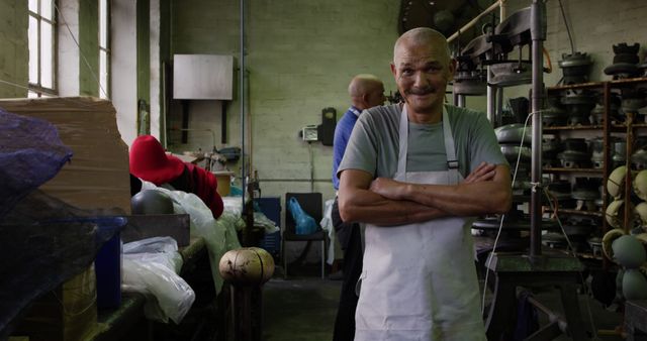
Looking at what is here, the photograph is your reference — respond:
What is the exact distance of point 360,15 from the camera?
782cm

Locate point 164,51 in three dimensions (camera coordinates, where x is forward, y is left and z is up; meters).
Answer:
(7.42, 2.09, 1.56)

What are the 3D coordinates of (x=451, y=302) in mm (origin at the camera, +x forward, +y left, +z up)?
(1508, -340, -351)

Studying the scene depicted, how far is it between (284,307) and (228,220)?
1629 mm

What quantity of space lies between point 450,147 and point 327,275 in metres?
5.39

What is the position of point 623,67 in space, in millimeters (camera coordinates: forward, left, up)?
(5559, -2941, 1017)

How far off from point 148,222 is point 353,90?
1.36 meters

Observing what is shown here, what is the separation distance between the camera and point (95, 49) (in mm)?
5809

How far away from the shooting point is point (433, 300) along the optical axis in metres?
1.50

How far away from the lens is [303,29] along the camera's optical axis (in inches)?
306

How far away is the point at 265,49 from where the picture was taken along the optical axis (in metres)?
7.77

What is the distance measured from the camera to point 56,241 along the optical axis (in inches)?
50.4

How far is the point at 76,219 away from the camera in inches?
54.9

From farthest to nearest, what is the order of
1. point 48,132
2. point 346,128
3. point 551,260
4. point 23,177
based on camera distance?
point 346,128 > point 551,260 > point 48,132 > point 23,177

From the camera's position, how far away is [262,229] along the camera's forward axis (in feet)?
17.3

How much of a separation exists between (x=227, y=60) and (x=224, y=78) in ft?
0.78

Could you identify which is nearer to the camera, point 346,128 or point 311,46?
point 346,128

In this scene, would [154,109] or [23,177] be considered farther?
[154,109]

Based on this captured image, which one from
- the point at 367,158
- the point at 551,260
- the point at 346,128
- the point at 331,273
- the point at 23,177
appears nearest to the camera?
the point at 23,177

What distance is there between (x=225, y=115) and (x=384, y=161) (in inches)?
249

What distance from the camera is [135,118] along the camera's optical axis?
6.61m

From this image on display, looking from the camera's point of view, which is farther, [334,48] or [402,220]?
[334,48]

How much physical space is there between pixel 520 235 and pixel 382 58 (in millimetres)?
5237
